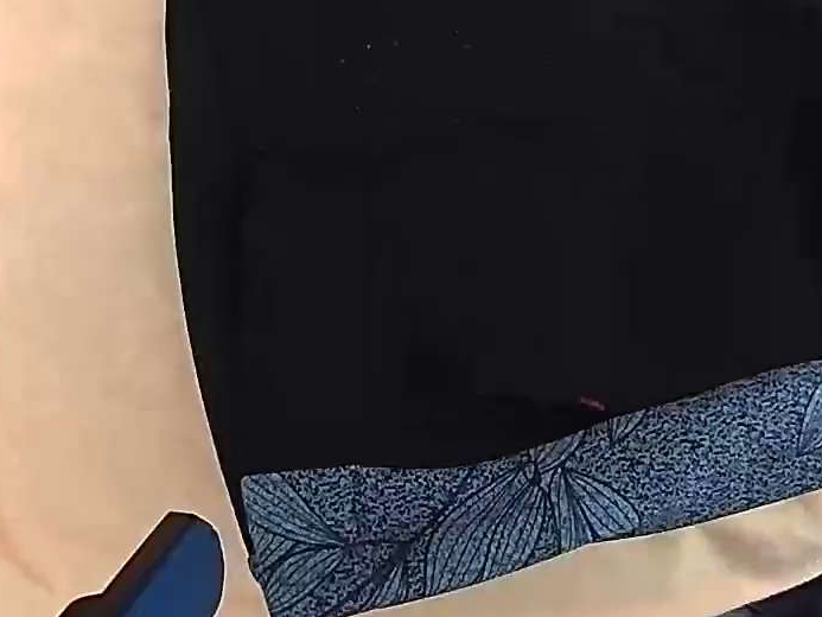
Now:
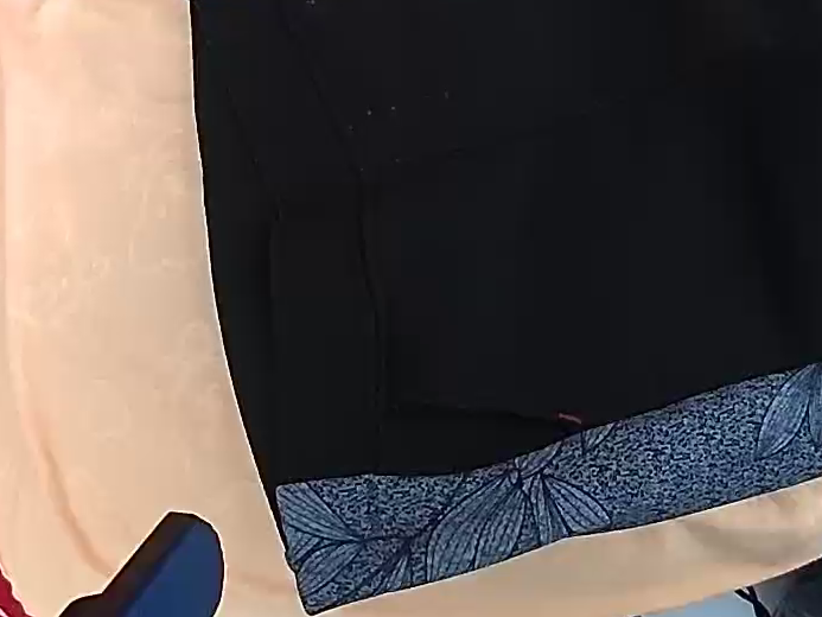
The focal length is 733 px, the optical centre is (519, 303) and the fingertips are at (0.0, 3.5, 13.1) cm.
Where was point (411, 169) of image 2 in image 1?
[417, 112]
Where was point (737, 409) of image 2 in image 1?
[779, 398]
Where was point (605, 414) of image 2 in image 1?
[633, 401]
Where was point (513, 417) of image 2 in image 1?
[527, 402]
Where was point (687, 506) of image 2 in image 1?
[722, 507]
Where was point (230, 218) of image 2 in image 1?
[200, 167]
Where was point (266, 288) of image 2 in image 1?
[237, 249]
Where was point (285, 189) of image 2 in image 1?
[268, 129]
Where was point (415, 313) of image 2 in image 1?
[418, 277]
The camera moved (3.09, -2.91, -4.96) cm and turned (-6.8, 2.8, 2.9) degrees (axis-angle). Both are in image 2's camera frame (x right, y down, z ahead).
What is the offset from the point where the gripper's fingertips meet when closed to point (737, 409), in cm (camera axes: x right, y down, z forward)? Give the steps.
Match in image 1: (779, 398)
Lens distortion: too large to triangulate
Depth ≈ 30.6 cm
Right of the camera ≈ 9.4 cm
Down from the camera ≈ 4.6 cm
From the fingertips = (right, down, depth) - fingertips = (9.4, 4.6, 30.6) - (0.0, 3.5, 13.1) = (9.4, 1.1, 17.5) cm
Would closing now pinch that exact spot? no
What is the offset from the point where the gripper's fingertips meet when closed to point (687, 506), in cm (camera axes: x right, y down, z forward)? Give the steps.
Match in image 1: (722, 507)
Lens distortion: too large to triangulate
Depth ≈ 30.6 cm
Right of the camera ≈ 7.3 cm
Down from the camera ≈ 8.9 cm
From the fingertips = (right, down, depth) - fingertips = (7.3, 8.9, 30.6) - (0.0, 3.5, 13.1) = (7.3, 5.4, 17.5) cm
Would closing now pinch that exact spot? no
